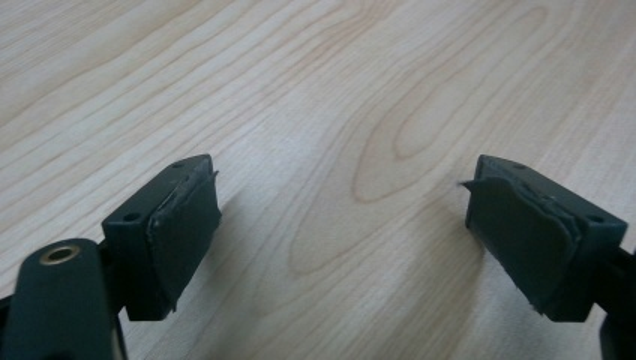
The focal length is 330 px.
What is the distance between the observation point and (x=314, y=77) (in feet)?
0.41

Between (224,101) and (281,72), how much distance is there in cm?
2.5

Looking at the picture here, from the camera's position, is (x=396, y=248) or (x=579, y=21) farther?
(x=579, y=21)

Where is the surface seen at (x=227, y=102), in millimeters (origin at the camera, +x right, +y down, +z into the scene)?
(-34, -29, 121)

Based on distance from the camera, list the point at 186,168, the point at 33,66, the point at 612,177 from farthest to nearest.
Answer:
the point at 33,66 → the point at 612,177 → the point at 186,168

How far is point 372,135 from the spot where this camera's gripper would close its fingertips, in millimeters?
20

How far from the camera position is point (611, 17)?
140 millimetres

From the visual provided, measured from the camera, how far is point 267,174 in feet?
0.36

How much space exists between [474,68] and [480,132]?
1.20 inches

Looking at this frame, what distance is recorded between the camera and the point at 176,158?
0.366 ft

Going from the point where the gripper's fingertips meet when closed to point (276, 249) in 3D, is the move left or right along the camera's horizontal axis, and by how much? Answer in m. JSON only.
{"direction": "left", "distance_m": 0.022}

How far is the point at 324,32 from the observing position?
0.14 metres

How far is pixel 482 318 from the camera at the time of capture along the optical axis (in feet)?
0.29

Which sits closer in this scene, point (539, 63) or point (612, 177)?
point (612, 177)

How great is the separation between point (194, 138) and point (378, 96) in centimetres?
6.9

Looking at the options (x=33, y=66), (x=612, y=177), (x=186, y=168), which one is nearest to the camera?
(x=186, y=168)

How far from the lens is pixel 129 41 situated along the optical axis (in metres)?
0.13

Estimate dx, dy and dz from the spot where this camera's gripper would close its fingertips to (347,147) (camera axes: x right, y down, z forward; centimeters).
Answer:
(0.0, -1.3, 0.1)

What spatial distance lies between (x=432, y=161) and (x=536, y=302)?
2.13 inches

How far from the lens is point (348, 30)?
137mm

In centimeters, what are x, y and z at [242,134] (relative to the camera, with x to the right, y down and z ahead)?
(-2.7, -1.6, 11.5)

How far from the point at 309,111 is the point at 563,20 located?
0.12 metres

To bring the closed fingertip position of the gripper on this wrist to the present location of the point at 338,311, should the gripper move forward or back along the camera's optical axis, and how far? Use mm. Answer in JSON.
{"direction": "back", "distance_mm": 21}

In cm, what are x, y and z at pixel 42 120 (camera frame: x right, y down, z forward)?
(-10.1, -2.2, 11.8)

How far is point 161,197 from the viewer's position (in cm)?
6.7

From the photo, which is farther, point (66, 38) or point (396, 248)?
point (66, 38)
